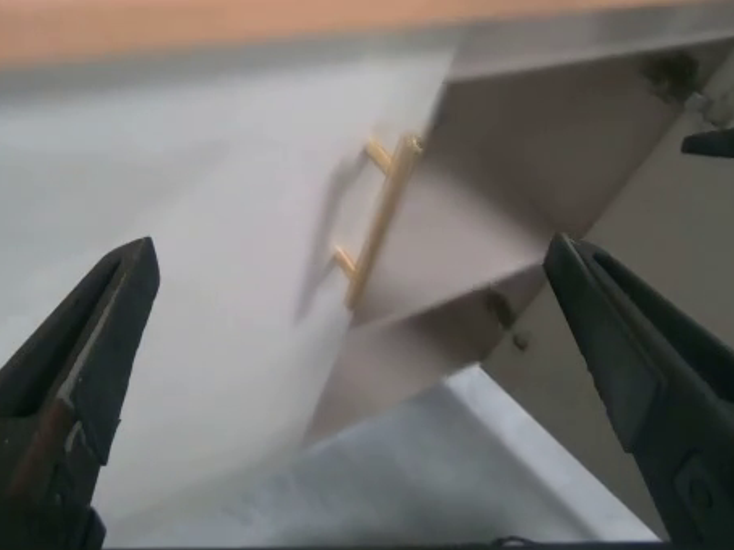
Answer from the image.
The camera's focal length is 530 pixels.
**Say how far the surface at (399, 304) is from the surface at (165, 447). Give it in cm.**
Looks like 27.2 centimetres.

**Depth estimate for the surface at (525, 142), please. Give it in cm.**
Estimated at 71.0 centimetres.

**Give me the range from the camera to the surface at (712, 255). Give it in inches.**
22.2 inches or so.

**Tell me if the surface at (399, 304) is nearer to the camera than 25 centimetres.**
No.

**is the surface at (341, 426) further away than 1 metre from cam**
No.

